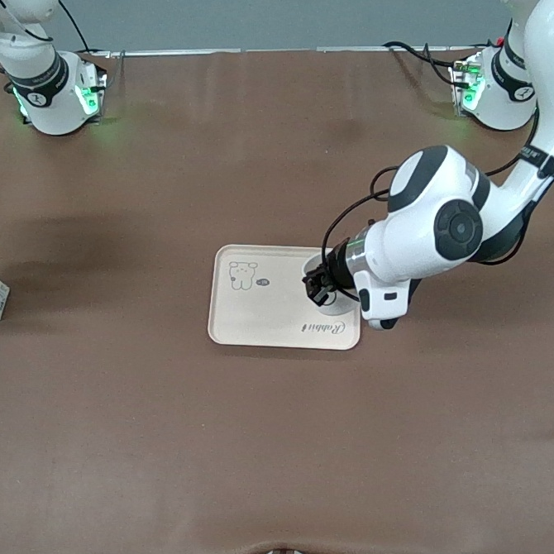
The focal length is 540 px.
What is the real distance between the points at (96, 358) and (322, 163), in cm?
64.7
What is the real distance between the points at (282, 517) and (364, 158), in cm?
78.6
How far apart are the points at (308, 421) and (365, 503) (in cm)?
17.9
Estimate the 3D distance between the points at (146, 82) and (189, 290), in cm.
56.3
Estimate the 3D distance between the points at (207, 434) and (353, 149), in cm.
71.0
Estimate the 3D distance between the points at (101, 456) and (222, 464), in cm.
23.1
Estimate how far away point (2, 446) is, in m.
1.036
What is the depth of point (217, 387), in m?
1.069
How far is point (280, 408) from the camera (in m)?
1.053
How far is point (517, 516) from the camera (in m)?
0.976
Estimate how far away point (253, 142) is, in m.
1.253
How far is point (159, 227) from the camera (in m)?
1.194
